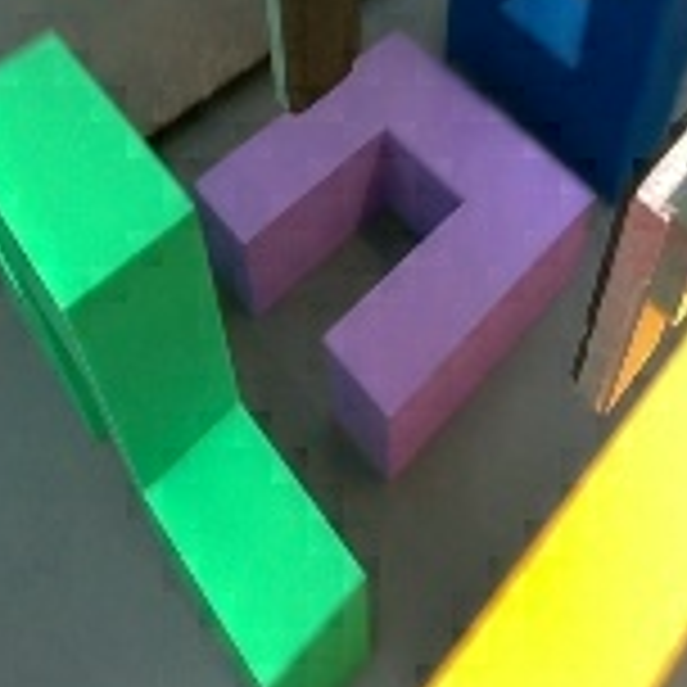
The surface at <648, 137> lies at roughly 26.8 centimetres from the camera.
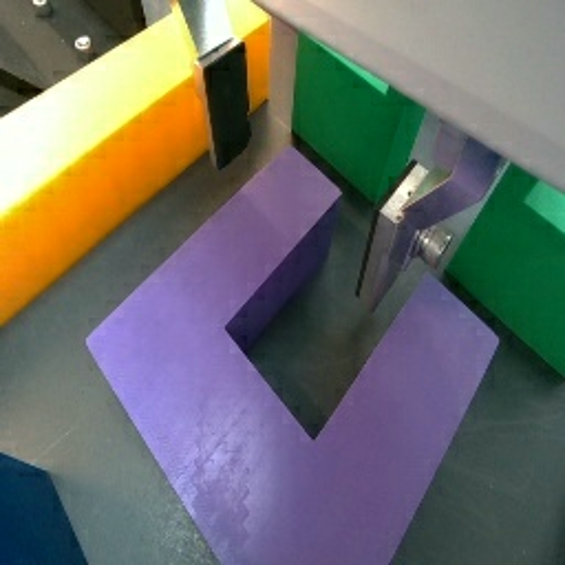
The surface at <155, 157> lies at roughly 16.4 centimetres from the camera.
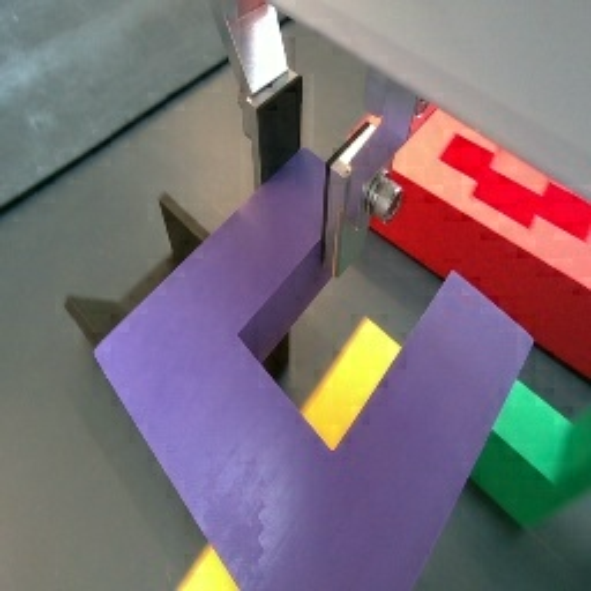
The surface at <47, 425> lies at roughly 23.1 centimetres from the camera.
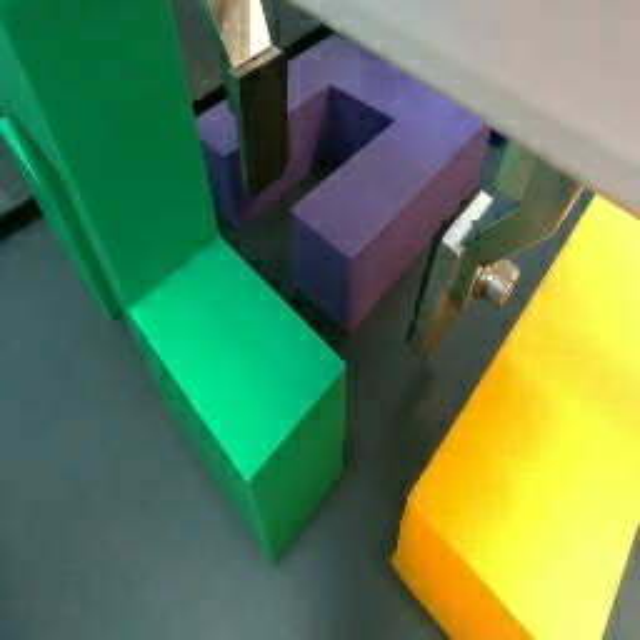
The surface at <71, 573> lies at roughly 11.3 centimetres from the camera.
